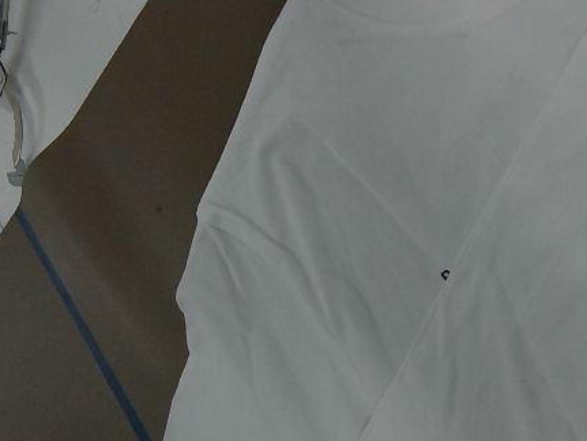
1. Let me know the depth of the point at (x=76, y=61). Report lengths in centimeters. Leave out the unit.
66.2
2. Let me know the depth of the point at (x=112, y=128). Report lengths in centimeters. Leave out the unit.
47.3
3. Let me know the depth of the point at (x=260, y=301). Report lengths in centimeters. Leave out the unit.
39.5
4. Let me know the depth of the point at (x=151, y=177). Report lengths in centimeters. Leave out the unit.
45.1
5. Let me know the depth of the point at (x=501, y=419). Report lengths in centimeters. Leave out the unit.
30.7
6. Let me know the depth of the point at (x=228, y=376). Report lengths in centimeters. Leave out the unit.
41.0
